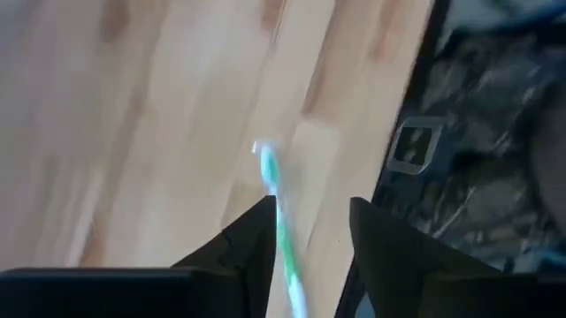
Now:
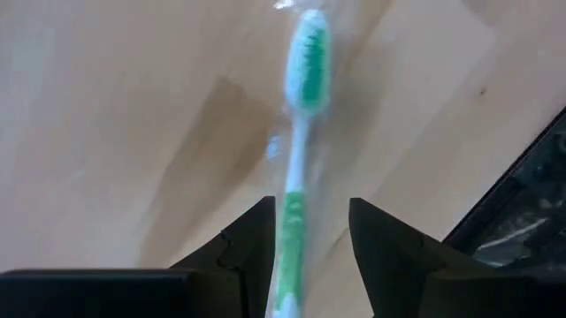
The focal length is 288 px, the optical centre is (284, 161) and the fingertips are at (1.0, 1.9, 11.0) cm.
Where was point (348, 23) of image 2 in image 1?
[279, 145]
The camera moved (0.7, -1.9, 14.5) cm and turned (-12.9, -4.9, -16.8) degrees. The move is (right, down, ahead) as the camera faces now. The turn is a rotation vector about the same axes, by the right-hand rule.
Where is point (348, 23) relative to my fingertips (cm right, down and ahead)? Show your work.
In image 1: (279, 145)
Lens distortion: small
Corrected for the turn = (279, 145) rotated by (12.9, 4.9, 16.8) degrees = (318, 82)
Parallax in y = 82 - 23 = 59 px
Pixels from centre = 82 - 161 = -79 px
Depth = (focal length * move down - pixels from centre * move ahead) / parallax = (288 * (-1.9) - (-79) * 14.5) / 59 = (-547.2 - (-1145.5)) / 59 = 598.3 / 59 = 10.1 cm
Right of the camera = (x - centre x) * depth / focal length = (348 - 284) * 10.1 / 288 = 2.2 cm
Down from the camera = (y - centre y) * depth / focal length = (23 - 161) * 10.1 / 288 = -4.8 cm
From the fingertips = (right, down, depth) - fingertips = (2.2, -4.8, 10.1) - (1.0, 1.9, 11.0) = (1.2, -6.7, -0.9) cm
Would the fingertips close on that exact spot? no
